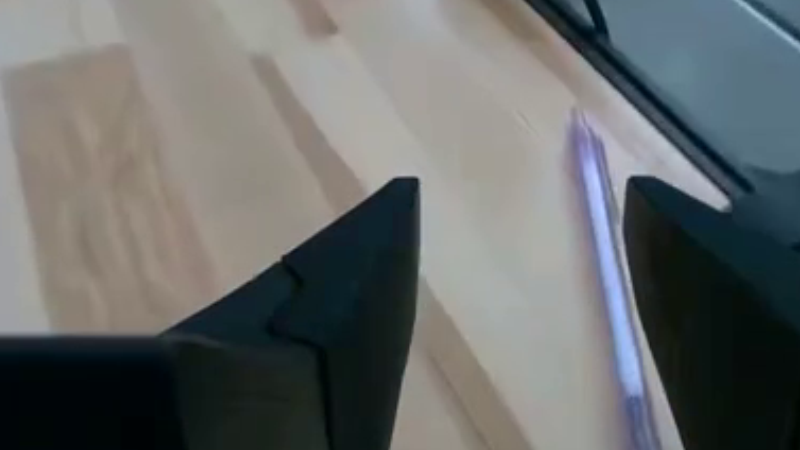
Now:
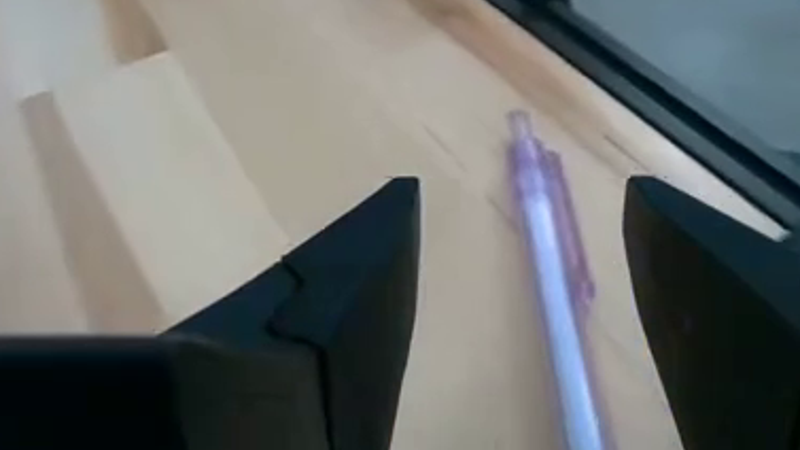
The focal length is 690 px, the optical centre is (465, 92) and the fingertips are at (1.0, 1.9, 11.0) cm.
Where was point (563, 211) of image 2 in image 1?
[606, 183]
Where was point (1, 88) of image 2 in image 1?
[233, 46]
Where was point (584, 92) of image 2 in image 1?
[617, 102]
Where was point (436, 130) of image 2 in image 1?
[524, 113]
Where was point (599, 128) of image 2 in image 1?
[626, 128]
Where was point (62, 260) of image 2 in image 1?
[309, 173]
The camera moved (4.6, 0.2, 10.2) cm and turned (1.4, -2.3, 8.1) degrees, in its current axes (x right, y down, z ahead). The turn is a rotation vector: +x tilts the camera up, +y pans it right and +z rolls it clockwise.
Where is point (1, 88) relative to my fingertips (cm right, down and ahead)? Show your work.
Match in image 1: (233, 46)
Lens distortion: small
Corrected for the turn = (233, 46) rotated by (-1.4, 2.3, -8.1) degrees = (261, 94)
Shift in x = 261 - 1 = 260 px
Pixels from centre = 261 - 465 = -204 px
Depth = (focal length × move right - pixels from centre × move ahead) / shift = (690 × 4.6 - (-204) × 10.2) / 260 = (3174 - (-2080.8)) / 260 = 5254.8 / 260 = 20.2 cm
Right of the camera ≈ -13.8 cm
Down from the camera ≈ -0.1 cm
From the fingertips = (right, down, depth) - fingertips = (-13.8, -0.1, 20.2) - (1.0, 1.9, 11.0) = (-14.8, -2.0, 9.2) cm
If I closed now, would that point be between the fingertips? no
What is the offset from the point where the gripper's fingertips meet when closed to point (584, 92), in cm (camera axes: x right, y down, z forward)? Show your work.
Match in image 1: (617, 102)
Lens distortion: small
Corrected for the turn = (617, 102) rotated by (-1.4, 2.3, -8.1) degrees = (647, 95)
Shift in x = 647 - 584 = 63 px
Pixels from centre = 647 - 465 = 182 px
Depth = (focal length × move right - pixels from centre × move ahead) / shift = (690 × 4.6 - 182 × 10.2) / 63 = (3174 - 1856.4) / 63 = 1317.6 / 63 = 20.9 cm
Right of the camera = (x - centre x) × depth / focal length = (584 - 465) × 20.9 / 690 = 3.6 cm
Down from the camera = (y - centre y) × depth / focal length = (92 - 92) × 20.9 / 690 = 0.0 cm
From the fingertips = (right, down, depth) - fingertips = (3.6, 0.0, 20.9) - (1.0, 1.9, 11.0) = (2.6, -1.9, 9.9) cm
If I closed now, would that point be between the fingertips? no
